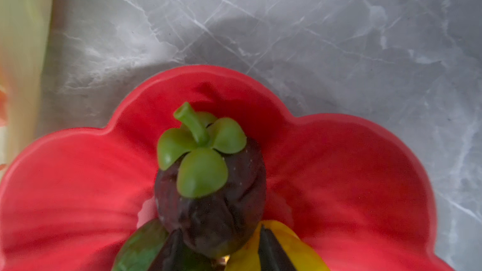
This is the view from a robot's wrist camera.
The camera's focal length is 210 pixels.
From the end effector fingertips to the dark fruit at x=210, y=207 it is 2cm.
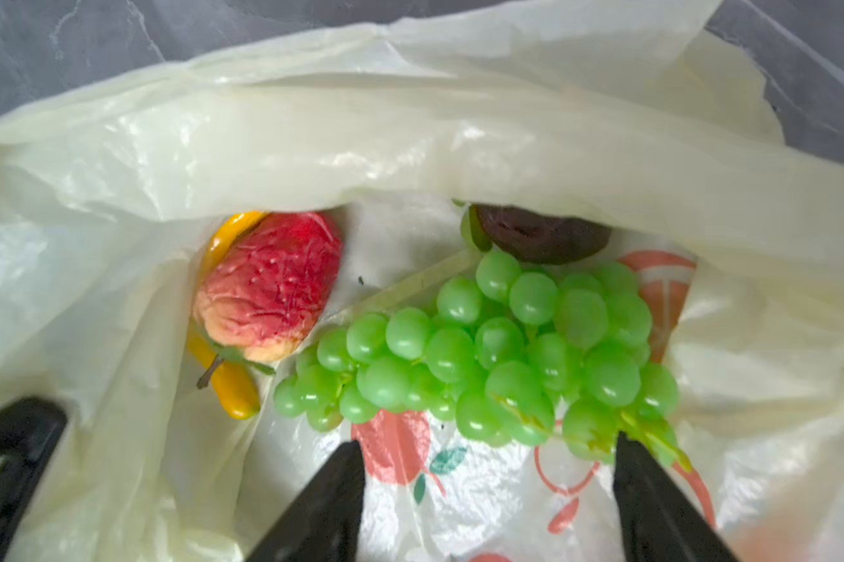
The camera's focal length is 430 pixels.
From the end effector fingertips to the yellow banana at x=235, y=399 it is 17cm.
